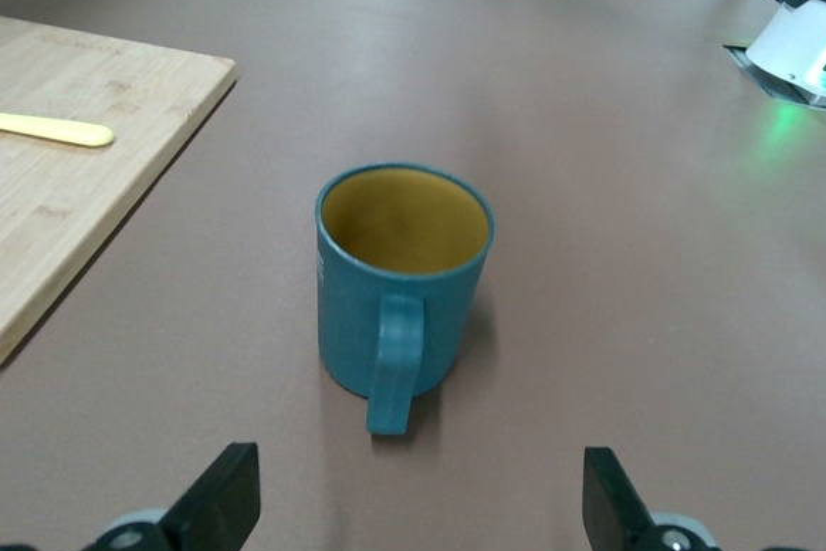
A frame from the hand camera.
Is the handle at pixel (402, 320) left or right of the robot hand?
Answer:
Left.
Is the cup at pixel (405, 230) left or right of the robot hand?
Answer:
Left.
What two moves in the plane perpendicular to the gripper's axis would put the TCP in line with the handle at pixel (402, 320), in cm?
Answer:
Left by 1.2 cm, up by 2.9 cm.
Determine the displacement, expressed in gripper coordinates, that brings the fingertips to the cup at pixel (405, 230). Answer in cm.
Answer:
Left by 1.7 cm, up by 6.0 cm, forward by 12.5 cm.
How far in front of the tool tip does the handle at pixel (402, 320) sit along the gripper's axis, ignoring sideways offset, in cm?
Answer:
Approximately 5.4 cm.
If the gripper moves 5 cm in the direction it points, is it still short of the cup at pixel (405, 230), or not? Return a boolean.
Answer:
True
